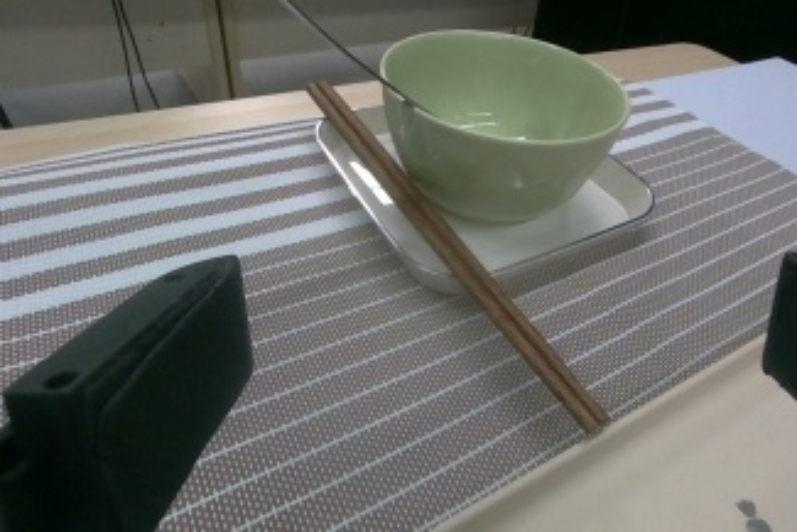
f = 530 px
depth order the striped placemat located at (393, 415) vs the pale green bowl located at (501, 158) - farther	the pale green bowl
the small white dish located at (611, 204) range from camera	29.8cm
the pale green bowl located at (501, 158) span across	10.0cm
